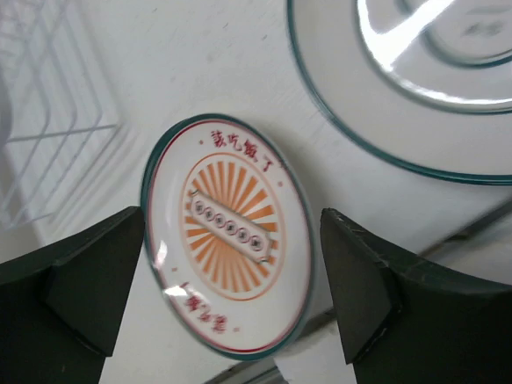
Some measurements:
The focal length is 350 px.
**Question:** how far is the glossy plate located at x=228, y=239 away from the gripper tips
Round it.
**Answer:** The glossy plate located at x=228, y=239 sits 0.14 meters from the gripper's fingertips.

